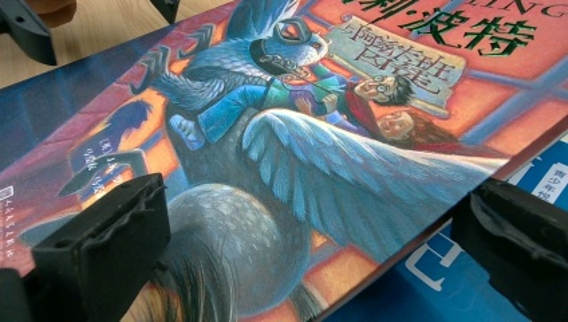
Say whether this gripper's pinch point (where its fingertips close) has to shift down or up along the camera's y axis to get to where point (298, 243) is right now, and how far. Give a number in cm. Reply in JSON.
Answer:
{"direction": "down", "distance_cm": 1.9}

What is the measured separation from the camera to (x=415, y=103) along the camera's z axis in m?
0.11

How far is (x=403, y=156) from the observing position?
0.10 metres

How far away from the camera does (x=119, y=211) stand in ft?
0.22

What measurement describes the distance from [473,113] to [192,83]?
0.11 m

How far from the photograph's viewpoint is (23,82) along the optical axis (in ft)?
0.51

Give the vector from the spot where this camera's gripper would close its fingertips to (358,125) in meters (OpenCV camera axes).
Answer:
(0.021, -0.020, 0.002)

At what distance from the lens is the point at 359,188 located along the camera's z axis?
0.326ft

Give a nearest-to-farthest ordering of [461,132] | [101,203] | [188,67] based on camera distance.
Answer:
[101,203] < [461,132] < [188,67]

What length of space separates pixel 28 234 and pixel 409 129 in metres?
0.13

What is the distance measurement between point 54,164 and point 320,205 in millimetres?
99

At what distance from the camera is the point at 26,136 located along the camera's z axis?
4.80 inches

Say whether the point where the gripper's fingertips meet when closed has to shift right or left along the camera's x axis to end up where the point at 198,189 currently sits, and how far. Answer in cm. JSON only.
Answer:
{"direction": "left", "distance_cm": 3.6}

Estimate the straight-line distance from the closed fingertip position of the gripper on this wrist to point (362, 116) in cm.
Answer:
3.4

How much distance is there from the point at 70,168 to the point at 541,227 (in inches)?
5.50

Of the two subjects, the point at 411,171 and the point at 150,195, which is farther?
the point at 411,171

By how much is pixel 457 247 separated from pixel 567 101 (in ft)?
0.22

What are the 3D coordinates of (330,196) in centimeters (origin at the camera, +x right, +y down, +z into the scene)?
(1.5, 1.2, 9.6)

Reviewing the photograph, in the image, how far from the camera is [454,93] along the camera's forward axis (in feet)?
0.33

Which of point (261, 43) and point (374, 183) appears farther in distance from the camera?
point (261, 43)

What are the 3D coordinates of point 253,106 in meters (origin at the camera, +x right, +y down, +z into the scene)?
(-0.011, -0.021, 0.113)

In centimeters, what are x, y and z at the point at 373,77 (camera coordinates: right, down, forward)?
(3.6, -3.4, 11.7)

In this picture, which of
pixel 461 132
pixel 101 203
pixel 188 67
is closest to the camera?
pixel 101 203

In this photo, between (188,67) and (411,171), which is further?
(188,67)

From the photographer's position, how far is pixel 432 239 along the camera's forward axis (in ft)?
0.39

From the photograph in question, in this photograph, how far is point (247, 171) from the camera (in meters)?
0.09
